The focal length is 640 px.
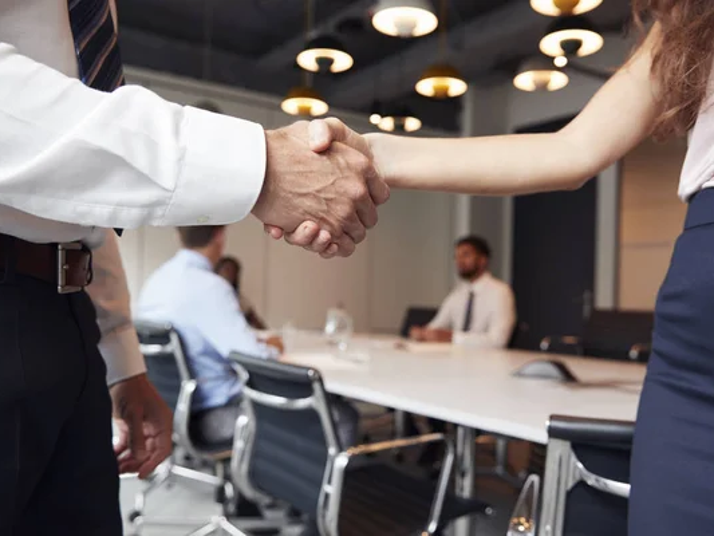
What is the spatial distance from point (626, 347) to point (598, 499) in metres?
2.81

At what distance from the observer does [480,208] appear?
7.20 metres

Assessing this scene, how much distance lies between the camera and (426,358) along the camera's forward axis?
2.94 meters

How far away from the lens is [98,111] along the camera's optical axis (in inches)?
24.2

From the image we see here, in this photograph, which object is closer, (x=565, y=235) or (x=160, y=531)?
(x=160, y=531)

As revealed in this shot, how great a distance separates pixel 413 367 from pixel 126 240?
396 centimetres

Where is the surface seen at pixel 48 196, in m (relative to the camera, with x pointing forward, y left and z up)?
(0.62, 0.30, 0.07)

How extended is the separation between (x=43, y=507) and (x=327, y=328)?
2.56 metres

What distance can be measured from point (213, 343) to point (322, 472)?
3.82 feet

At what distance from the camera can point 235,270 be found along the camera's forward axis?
5.42 m

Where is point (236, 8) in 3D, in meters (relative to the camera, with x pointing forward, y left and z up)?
(5.62, 1.06, 2.28)

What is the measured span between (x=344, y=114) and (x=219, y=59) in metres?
1.48

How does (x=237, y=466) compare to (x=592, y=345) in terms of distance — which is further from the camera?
(x=592, y=345)

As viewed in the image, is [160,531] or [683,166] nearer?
[683,166]

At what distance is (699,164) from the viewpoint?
30.4 inches

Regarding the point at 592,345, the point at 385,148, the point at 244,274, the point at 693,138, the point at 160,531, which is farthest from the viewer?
the point at 244,274

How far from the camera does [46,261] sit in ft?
2.42

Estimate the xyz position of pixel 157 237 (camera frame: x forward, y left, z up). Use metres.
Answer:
(5.88, 1.85, 0.28)

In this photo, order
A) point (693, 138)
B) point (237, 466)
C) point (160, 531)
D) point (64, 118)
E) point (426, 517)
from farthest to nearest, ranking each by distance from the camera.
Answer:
point (160, 531), point (237, 466), point (426, 517), point (693, 138), point (64, 118)

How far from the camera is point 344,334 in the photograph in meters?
3.26

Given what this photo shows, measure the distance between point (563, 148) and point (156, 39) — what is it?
5.75 m

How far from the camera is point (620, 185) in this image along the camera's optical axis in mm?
6219

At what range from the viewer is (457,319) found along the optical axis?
4.83 m
